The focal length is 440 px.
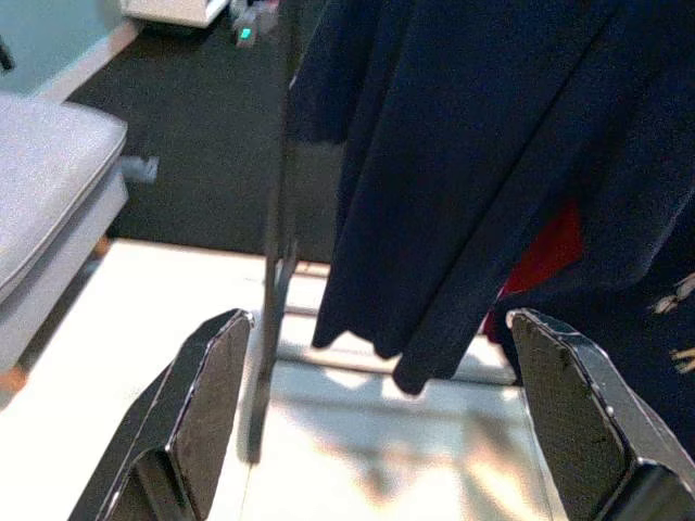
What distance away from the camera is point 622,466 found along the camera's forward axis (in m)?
0.067

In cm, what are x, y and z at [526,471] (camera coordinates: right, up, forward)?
(33.2, -39.9, 81.3)

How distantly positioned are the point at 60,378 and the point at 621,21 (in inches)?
37.95

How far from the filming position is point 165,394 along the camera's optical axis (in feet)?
0.248

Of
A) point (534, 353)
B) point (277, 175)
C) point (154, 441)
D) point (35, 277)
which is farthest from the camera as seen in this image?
point (35, 277)

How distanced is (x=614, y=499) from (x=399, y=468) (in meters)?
0.792

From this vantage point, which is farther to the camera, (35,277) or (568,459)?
(35,277)

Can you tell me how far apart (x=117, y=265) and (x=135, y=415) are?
1.057m

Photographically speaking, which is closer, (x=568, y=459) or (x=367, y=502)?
(x=568, y=459)

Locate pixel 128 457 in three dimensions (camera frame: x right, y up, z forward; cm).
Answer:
(-3.3, -3.0, 6.5)

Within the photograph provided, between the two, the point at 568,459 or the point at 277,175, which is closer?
the point at 568,459

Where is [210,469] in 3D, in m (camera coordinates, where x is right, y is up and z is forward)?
(-0.026, -0.039, 0.082)

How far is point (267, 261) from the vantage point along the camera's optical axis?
55.7 cm

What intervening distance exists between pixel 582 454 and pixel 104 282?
3.484ft

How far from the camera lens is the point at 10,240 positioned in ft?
2.028

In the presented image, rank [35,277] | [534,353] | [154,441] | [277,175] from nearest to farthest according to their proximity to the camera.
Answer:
[154,441] < [534,353] < [277,175] < [35,277]

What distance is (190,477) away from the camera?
0.241 ft

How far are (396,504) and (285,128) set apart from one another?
64.9 centimetres

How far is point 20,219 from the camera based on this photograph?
64.3cm

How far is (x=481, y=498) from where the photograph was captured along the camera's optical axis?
30.28 inches

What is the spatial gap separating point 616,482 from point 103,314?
39.85 inches

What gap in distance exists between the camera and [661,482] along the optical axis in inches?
2.52

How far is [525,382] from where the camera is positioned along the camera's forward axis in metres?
0.107
